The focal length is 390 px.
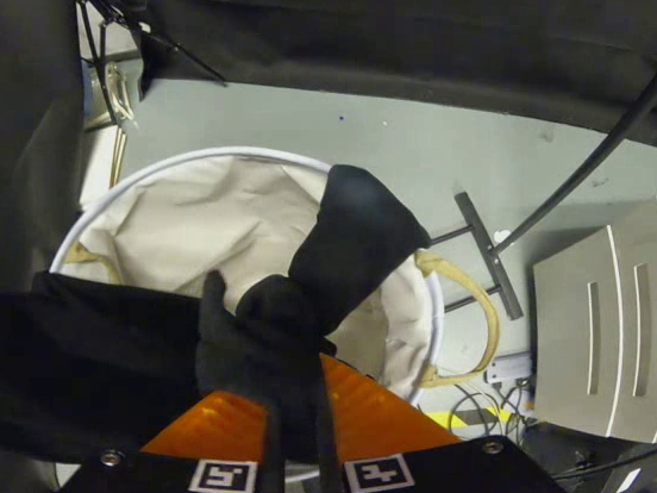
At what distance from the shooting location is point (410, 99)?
3.187ft

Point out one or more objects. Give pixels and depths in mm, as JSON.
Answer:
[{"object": "white laundry hamper", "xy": [91, 225], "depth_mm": 344}]

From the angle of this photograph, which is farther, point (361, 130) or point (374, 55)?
point (361, 130)

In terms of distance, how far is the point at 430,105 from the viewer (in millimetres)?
968

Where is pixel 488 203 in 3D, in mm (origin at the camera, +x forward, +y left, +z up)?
(908, -410, 110)

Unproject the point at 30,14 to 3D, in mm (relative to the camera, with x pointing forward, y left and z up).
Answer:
(503, 673, 568)

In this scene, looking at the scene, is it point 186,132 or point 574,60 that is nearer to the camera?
point 574,60

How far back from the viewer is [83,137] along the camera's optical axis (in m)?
0.884

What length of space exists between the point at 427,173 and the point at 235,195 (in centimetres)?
64.5

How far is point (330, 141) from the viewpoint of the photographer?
0.956m

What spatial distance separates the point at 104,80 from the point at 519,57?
1146mm

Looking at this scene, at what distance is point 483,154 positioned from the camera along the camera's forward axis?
0.934 meters

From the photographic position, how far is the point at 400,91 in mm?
944

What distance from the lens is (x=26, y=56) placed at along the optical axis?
559 millimetres

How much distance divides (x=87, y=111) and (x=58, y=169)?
233mm

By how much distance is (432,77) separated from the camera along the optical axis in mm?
887

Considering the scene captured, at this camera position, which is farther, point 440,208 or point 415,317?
point 440,208

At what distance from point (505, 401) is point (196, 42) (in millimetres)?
1322
